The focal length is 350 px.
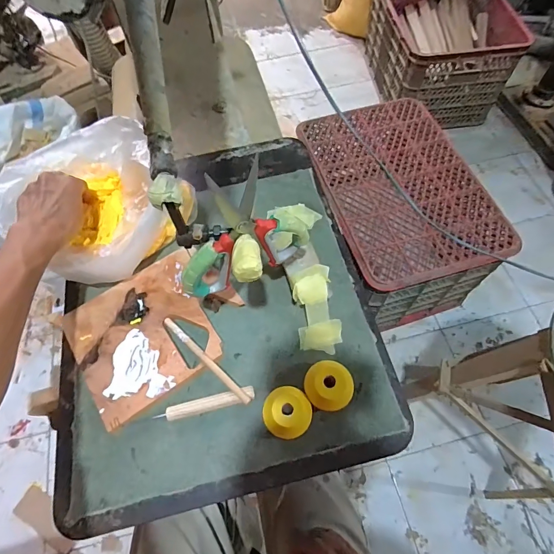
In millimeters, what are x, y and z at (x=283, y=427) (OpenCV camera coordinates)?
(7, 143, 335)

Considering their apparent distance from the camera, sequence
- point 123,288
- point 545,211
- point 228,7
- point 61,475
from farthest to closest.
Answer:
point 228,7 → point 545,211 → point 123,288 → point 61,475

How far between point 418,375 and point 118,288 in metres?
0.887

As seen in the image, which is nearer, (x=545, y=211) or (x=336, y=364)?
(x=336, y=364)

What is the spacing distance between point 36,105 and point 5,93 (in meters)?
0.234

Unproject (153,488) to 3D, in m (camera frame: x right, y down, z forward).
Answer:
(-0.121, 0.207, 0.346)

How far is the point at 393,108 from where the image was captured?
42.69 inches

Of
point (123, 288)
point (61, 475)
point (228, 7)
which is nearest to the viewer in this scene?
point (61, 475)

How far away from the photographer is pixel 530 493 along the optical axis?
0.690 metres

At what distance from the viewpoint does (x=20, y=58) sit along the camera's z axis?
107.0 centimetres

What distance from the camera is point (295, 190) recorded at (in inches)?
20.09

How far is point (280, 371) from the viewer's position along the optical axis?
0.389 m

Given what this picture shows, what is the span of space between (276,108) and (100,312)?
1427mm

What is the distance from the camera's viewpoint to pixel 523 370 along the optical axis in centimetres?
48.6

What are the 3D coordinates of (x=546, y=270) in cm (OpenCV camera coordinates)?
(99.7, -2.2, 130.4)

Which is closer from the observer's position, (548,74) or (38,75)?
(38,75)

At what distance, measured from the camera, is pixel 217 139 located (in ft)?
2.032

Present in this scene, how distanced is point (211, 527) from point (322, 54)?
79.24 inches

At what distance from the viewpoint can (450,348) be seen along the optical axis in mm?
1073

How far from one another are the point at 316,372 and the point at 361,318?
0.094m

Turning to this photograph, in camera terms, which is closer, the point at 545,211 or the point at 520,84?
the point at 545,211

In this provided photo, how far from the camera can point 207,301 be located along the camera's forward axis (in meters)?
0.433

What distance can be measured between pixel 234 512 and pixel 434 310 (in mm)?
788
